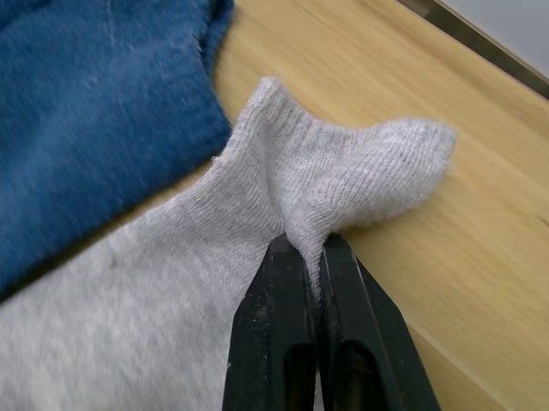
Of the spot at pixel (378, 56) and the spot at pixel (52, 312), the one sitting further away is the spot at pixel (378, 56).
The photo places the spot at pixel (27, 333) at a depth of 8.4 cm.
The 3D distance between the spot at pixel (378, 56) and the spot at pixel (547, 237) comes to 9.0 cm.
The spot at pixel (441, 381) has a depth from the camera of 9.7 cm.
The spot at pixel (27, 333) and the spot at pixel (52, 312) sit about 0.7 cm from each other.
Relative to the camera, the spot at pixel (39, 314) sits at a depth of 8.6 cm.
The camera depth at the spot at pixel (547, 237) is 11.0 cm.
